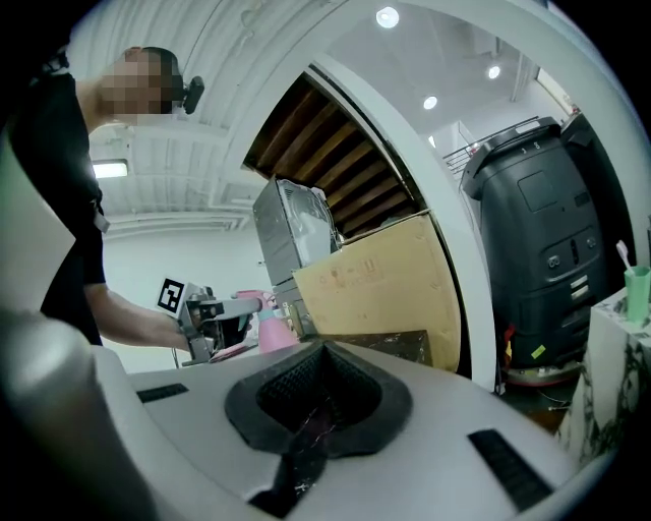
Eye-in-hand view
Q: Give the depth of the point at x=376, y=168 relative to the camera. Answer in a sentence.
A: Along the camera's viewing axis, the point at x=376, y=168 is 164 centimetres out.
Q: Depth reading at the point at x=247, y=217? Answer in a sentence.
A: The z-distance from the camera to the point at x=247, y=217 is 238 centimetres.
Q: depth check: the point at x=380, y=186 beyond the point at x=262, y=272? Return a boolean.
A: False
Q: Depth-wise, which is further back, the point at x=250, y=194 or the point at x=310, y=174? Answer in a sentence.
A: In this photo, of the point at x=250, y=194 and the point at x=310, y=174, the more distant one is the point at x=250, y=194.
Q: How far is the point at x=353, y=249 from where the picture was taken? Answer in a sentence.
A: The range from the camera to the point at x=353, y=249 is 41 centimetres.
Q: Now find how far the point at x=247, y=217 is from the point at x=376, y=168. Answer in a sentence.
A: The 3D distance between the point at x=376, y=168 and the point at x=247, y=217 comes to 211 centimetres.
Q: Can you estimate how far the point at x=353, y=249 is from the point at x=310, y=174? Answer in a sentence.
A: The distance separating the point at x=310, y=174 and the point at x=353, y=249 is roughly 176 centimetres.
